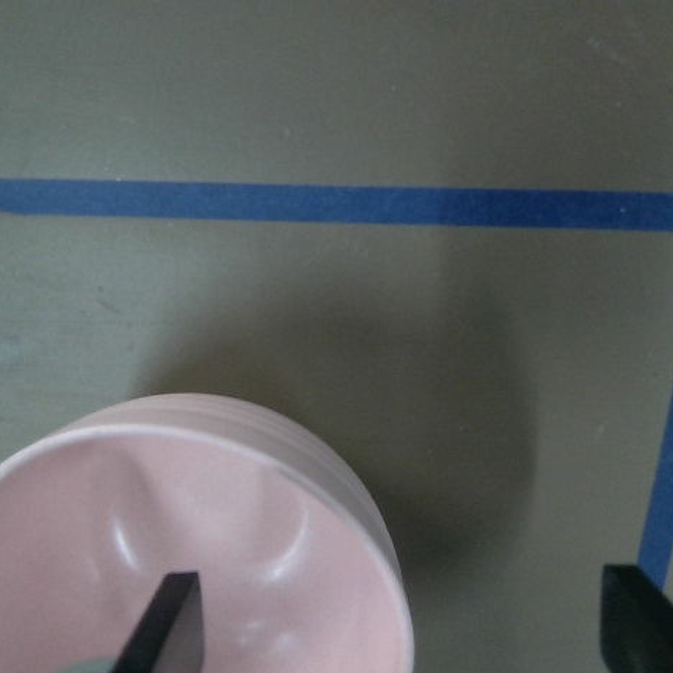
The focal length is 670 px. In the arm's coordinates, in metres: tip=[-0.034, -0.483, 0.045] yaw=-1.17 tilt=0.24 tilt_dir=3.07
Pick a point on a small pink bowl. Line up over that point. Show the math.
Small pink bowl: pixel (159, 486)
Spot straight below the gripper: (397, 585)
Error right in the picture: about -0.077 m
Error up in the picture: about -0.001 m
Picture right, in the arm's axes = (cos(yaw), sin(yaw)) = (cos(-1.17), sin(-1.17)) = (0.390, -0.921)
Picture up, in the arm's axes = (-sin(yaw), cos(yaw)) = (0.921, 0.390)
Move = error right * picture right + error up * picture up = -0.077 * (0.390, -0.921) + (-0.001) * (0.921, 0.390) = (-0.031, 0.071) m
Goal = tip + move = (-0.034, -0.483) + (-0.031, 0.071) = (-0.065, -0.412) m
Distance to move = sqrt((-0.031)^2 + 0.071^2) = 0.077 m
Lined up already (within 0.02 m)? 0.077 >= 0.02, so no
